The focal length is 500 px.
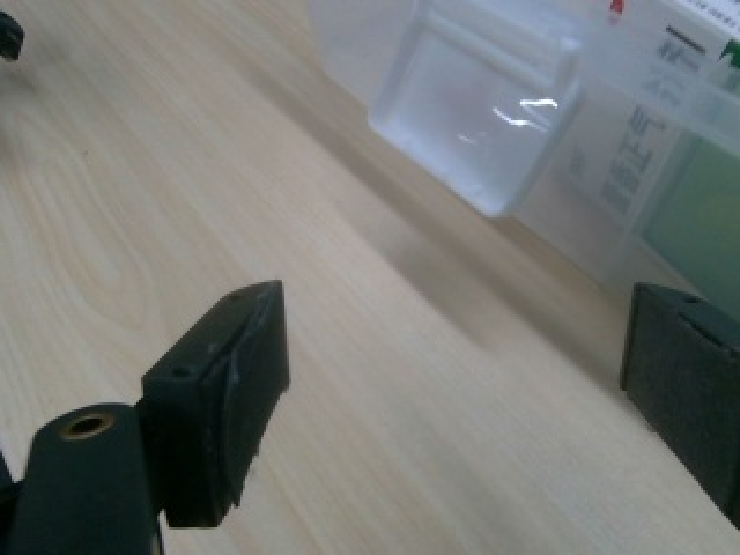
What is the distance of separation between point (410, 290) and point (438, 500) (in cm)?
8.1

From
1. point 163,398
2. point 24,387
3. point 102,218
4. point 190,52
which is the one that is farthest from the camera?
point 190,52

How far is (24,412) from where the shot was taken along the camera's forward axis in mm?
201

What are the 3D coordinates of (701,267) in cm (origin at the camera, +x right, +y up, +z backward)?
(10.8, 0.3, -15.5)

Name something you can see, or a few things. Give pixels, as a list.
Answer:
- clear latch (479, 109)

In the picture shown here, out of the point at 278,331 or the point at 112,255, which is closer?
the point at 278,331

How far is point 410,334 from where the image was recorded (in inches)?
7.81

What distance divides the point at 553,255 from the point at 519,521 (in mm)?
106

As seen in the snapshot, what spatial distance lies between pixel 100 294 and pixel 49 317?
0.022m

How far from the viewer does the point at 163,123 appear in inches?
11.08

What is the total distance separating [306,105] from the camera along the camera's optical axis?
0.897 feet

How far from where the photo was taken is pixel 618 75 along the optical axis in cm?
12.8

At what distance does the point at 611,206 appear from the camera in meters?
0.166

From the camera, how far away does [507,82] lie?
14.7 cm

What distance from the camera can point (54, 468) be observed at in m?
0.059

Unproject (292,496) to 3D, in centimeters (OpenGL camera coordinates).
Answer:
(-2.6, -7.5, -17.4)

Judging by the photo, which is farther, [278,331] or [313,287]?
[313,287]

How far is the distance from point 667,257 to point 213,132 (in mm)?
225
